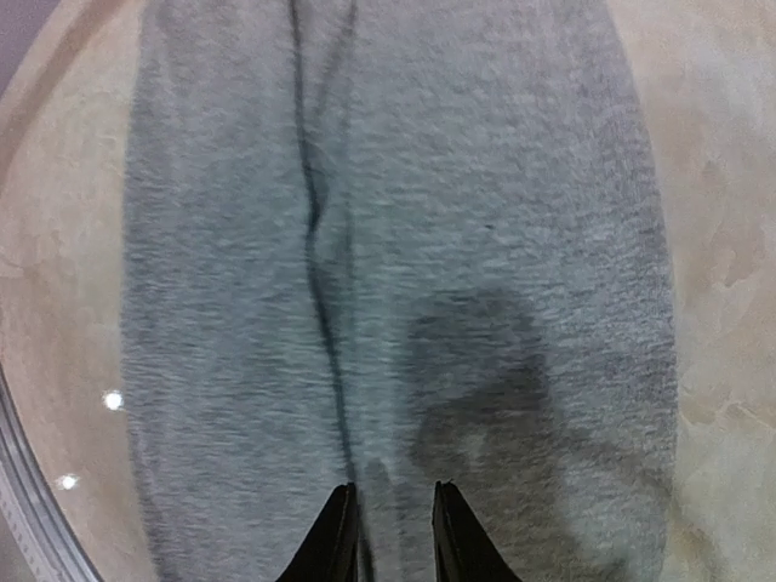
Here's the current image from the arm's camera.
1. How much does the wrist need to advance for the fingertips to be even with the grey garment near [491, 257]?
1.9 inches
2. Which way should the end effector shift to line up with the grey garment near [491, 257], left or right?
right
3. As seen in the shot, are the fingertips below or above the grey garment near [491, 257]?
below
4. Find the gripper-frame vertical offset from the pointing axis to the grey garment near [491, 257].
1.8 inches up
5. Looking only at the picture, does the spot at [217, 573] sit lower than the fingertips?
yes
